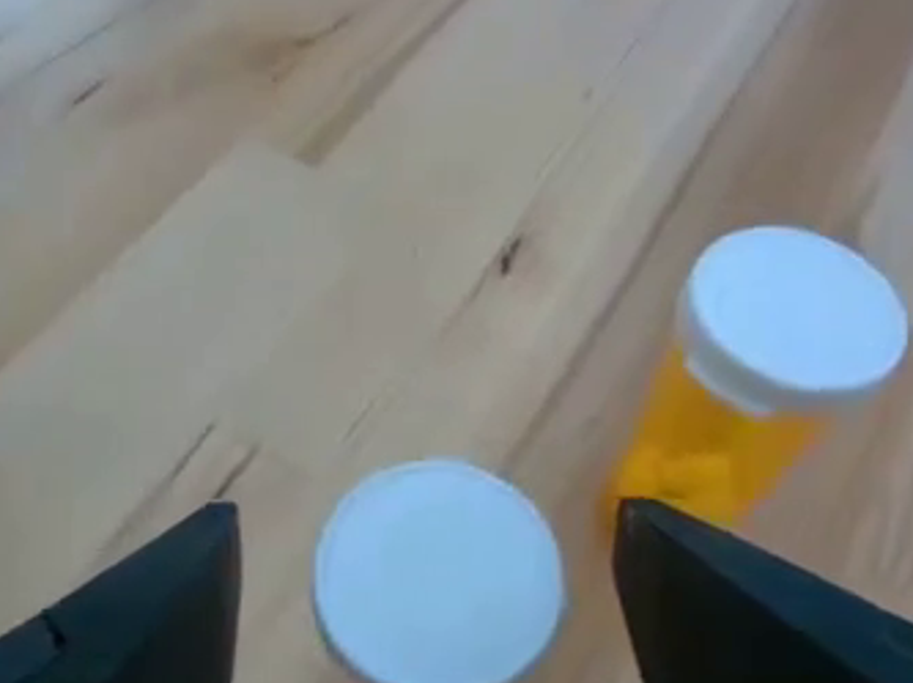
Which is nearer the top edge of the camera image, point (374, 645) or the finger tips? The finger tips are nearer the top of the camera image than point (374, 645).
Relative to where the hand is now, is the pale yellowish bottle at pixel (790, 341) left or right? Right, as far as I can tell.
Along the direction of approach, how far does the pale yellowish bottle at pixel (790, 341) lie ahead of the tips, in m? Roughly 0.007 meters ahead of the tips.
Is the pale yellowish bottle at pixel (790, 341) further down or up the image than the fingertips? In the image, the pale yellowish bottle at pixel (790, 341) appears further up.
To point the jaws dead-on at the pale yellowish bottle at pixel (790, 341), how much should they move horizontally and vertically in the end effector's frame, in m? Move the gripper 0.044 meters to the right and 0.024 meters up.
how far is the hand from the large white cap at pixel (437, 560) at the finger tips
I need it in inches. I estimate 0.7 inches.
